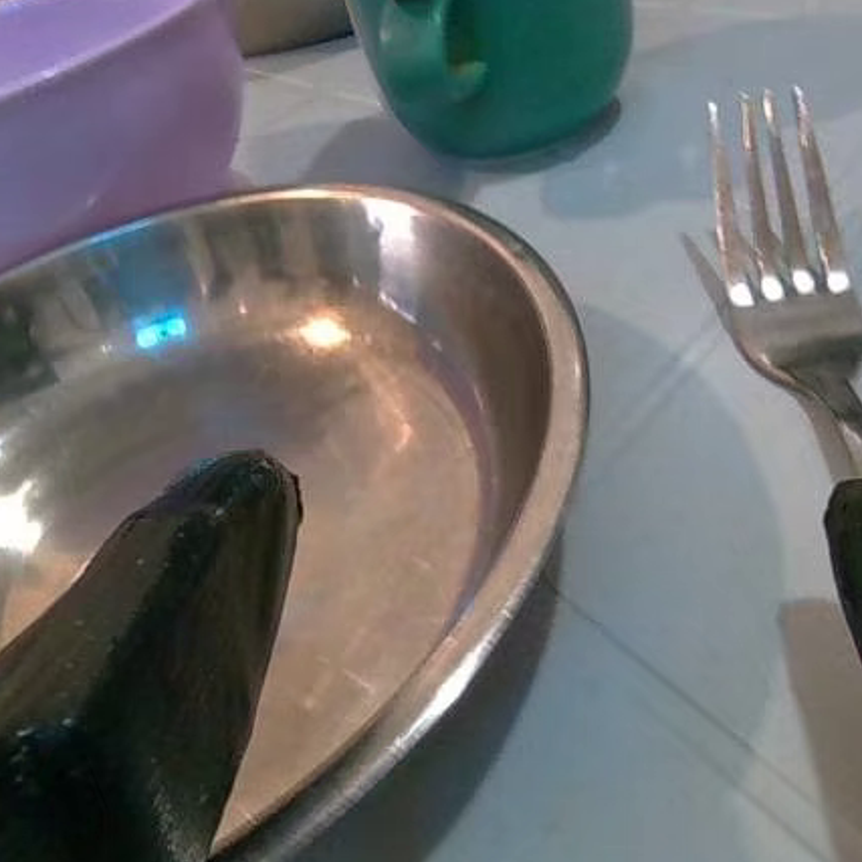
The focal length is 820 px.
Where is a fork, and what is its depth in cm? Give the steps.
Pixel: (794, 321)
Endpoints: (725, 305), (848, 273)
Size in the image = √((848 - 725)² + (305 - 273)²) = 127 px
Actual size ≈ 2.4 cm
Depth = focal length · actual size / size in the image = 820 · 2.4 / 127 = 15.5 cm
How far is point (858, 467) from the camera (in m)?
0.129
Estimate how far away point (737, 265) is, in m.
0.169
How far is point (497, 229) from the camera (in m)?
0.151
